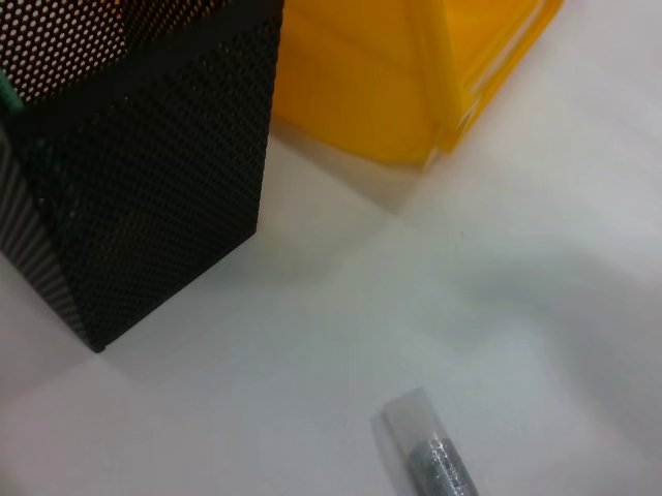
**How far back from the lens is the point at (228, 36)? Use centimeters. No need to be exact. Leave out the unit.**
14

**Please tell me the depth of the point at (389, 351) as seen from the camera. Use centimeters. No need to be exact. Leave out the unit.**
22

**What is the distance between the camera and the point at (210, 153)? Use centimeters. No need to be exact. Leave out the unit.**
17

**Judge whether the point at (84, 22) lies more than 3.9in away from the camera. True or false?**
True.

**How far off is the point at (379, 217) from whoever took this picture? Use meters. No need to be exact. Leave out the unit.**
0.25

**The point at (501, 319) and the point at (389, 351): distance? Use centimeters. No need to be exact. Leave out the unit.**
5

